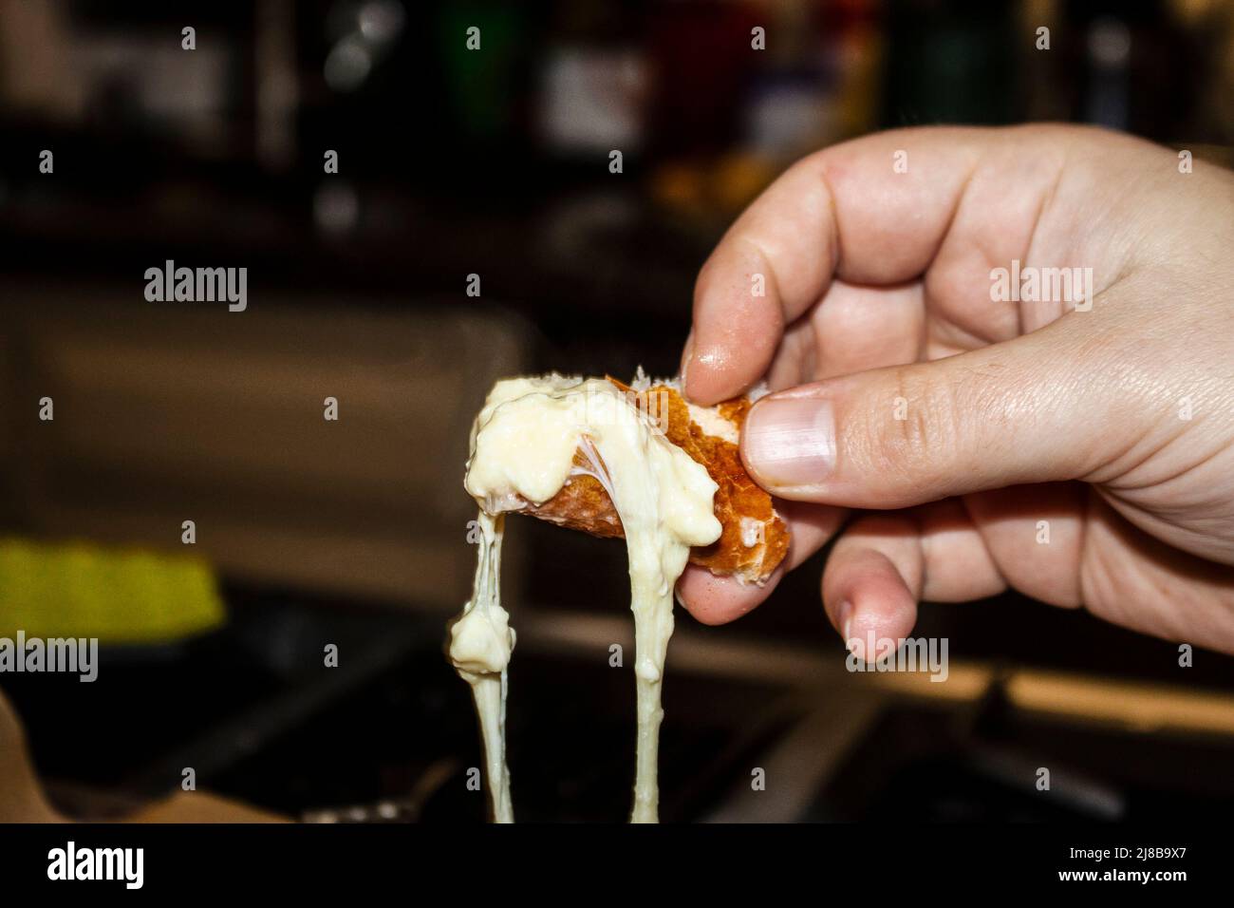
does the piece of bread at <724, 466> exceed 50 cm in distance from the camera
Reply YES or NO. NO.
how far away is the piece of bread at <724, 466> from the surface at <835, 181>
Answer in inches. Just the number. 2.4
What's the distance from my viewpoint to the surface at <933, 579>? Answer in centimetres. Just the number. 33.9
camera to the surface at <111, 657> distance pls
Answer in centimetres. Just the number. 36.2
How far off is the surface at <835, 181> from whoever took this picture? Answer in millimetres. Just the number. 313
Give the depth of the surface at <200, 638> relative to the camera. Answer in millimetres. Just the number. 370
